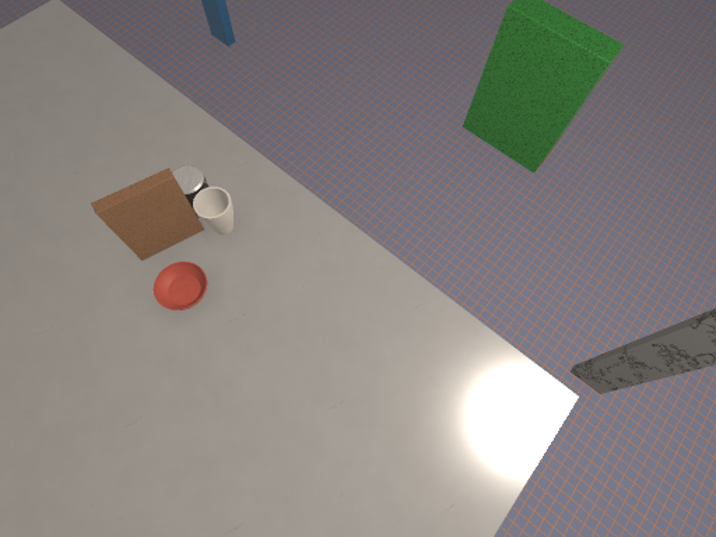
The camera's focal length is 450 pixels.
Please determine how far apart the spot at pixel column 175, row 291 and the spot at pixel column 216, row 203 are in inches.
8 inches.
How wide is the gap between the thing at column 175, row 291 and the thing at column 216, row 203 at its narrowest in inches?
3 inches.
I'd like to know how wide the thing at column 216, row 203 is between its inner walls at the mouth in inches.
3 inches.
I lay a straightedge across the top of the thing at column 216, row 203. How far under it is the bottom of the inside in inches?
4 inches.
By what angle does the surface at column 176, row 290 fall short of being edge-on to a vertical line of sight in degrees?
89 deg.
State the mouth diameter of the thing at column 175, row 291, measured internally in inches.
4 inches.
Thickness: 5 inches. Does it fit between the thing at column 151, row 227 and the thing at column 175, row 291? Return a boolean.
False
